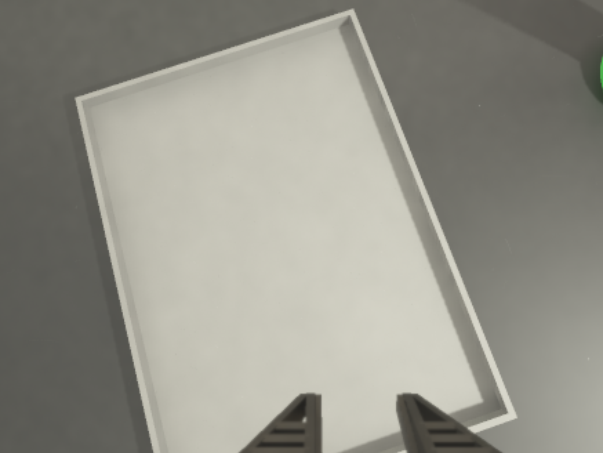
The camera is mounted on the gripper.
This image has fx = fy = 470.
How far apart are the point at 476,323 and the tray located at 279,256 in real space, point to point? Approximately 0.142 metres.
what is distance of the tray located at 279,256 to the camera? Approximately 0.347 metres.
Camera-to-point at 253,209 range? Approximately 0.354 metres.
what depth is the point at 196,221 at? Approximately 0.356 metres.
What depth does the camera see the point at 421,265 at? Approximately 0.338 metres.
